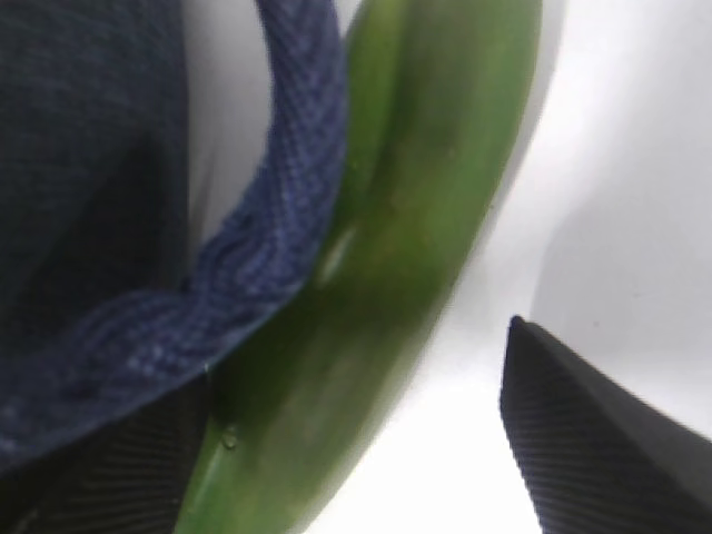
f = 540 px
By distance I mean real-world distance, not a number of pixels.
The spot at (260, 126) and the spot at (83, 167) sit about fifty-six millimetres from each other.
Of the spot at (260, 126) and the spot at (648, 49), the shallower in depth is the spot at (648, 49).
From where the picture was taken, the spot at (83, 167) is about one hundred nineteen millimetres away.
In this photo, of the spot at (491, 342) and the spot at (474, 104), the more distant one is the spot at (491, 342).
Measured from the camera, the spot at (624, 26) is one hundred twenty millimetres away.
From the lens, the spot at (574, 330) is about one hundred twenty-six millimetres away.
From the spot at (574, 330) to the spot at (624, 26) it is sixty-eight millimetres.
